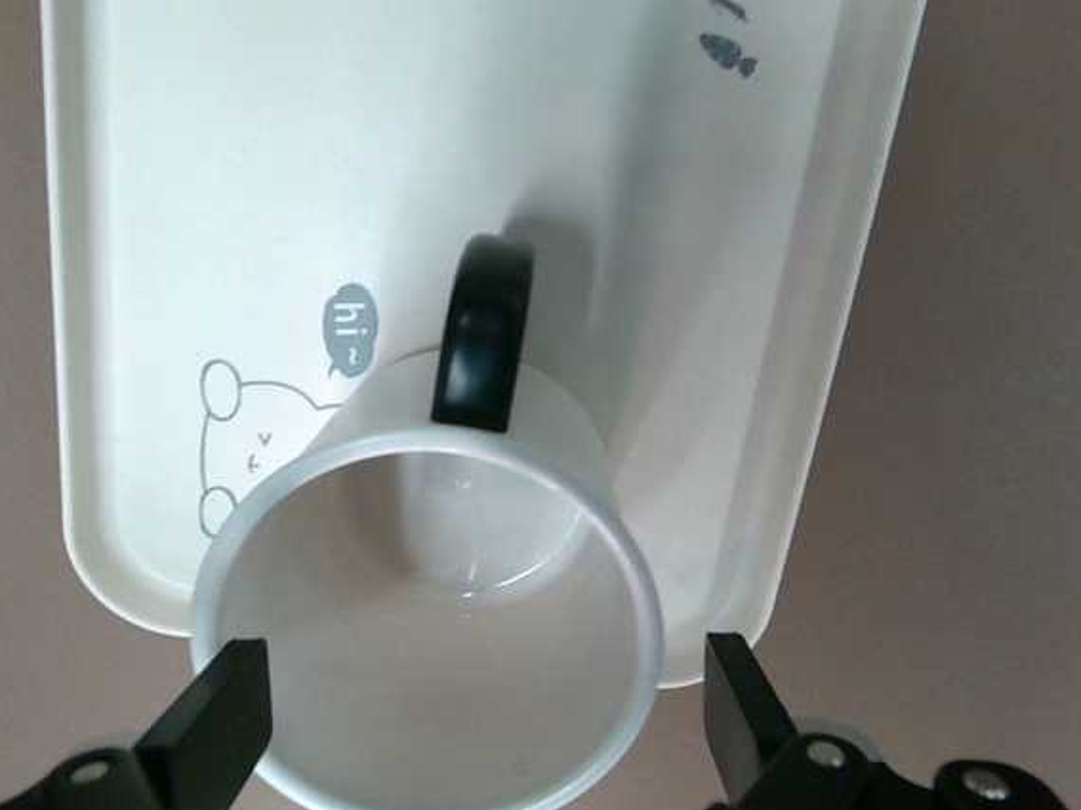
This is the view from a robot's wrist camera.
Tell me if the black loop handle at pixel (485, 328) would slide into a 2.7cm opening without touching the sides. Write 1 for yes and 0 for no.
1
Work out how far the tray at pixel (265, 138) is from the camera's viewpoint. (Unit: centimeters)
20.8
